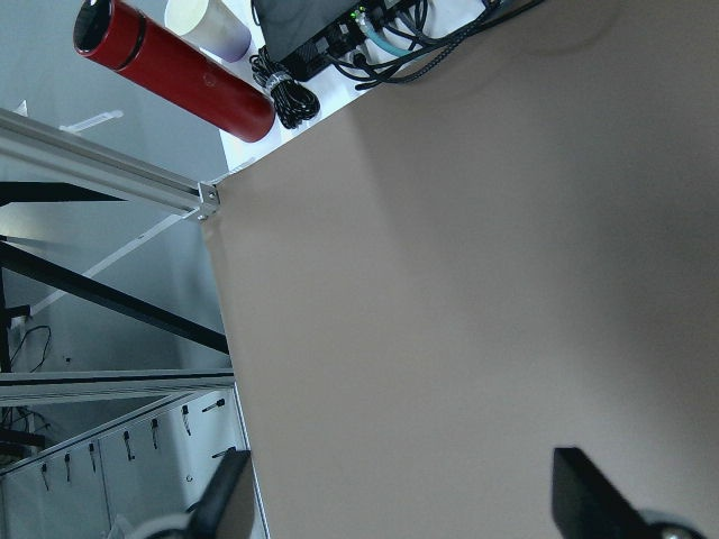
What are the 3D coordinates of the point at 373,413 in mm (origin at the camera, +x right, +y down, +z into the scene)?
(12, 127, 469)

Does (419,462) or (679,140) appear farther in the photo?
(419,462)

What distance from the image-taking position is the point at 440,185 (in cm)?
46.7

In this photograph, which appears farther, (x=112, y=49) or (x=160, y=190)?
(x=160, y=190)

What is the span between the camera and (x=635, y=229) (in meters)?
0.39

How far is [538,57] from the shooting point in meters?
0.44

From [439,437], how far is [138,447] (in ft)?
5.62

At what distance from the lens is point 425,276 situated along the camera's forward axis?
1.514ft

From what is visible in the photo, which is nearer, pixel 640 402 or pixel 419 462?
pixel 640 402

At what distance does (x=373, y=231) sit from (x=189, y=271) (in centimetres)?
155.9

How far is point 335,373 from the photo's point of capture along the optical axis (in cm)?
49.3

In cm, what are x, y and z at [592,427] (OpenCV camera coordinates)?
(16.9, 11.3, 38.0)

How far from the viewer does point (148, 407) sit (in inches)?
72.98

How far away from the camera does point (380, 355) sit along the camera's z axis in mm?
472

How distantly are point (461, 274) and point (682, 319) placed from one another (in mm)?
164

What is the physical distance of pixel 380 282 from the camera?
48.3cm

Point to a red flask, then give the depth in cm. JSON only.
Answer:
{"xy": [174, 70], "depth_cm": 52.5}

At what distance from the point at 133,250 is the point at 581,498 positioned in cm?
220.5
